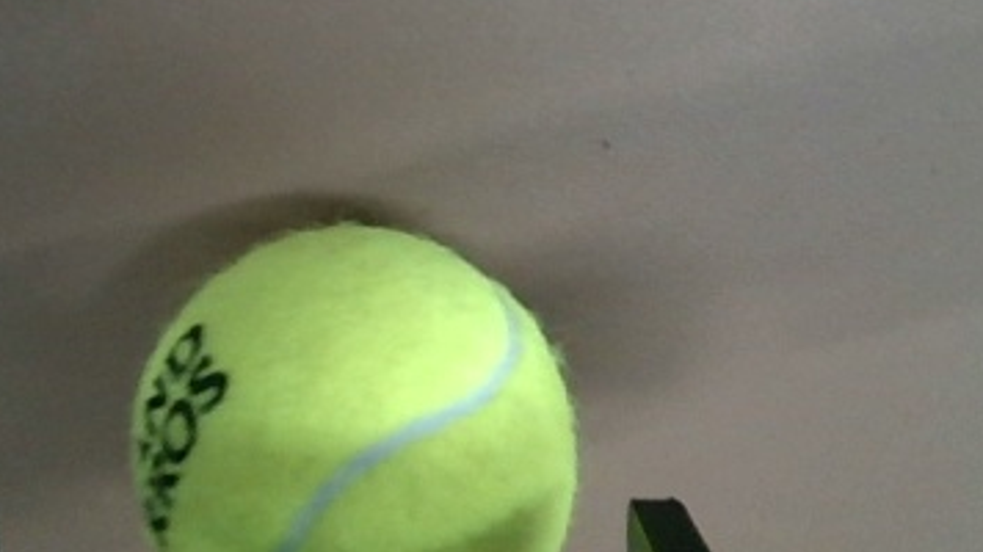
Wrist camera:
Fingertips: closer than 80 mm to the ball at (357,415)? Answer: Yes.
